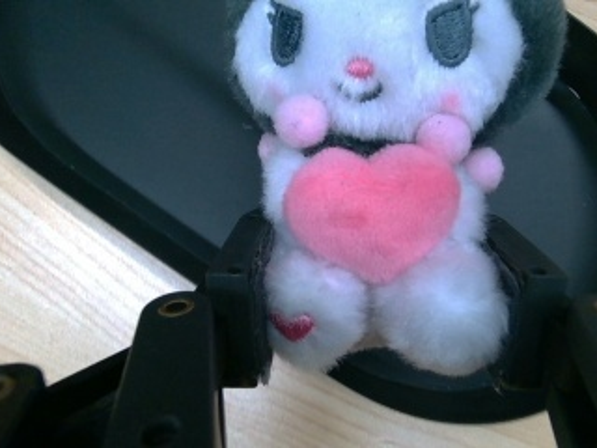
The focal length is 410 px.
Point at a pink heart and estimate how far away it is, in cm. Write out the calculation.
Location: (370, 208)
Endpoints: (306, 166), (441, 238)
Apparent span = √((441 − 306)² + (238 − 166)²) = 153 px
Physical span ≈ 2.5 cm
Distance = focal length × physical span ÷ apparent span = 410 × 2.5 ÷ 153 = 6.7 cm
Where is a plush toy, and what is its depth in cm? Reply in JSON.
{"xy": [381, 83], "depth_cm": 6.2}
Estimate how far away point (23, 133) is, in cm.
16.3
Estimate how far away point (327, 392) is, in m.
0.166
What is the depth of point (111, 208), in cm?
15.9
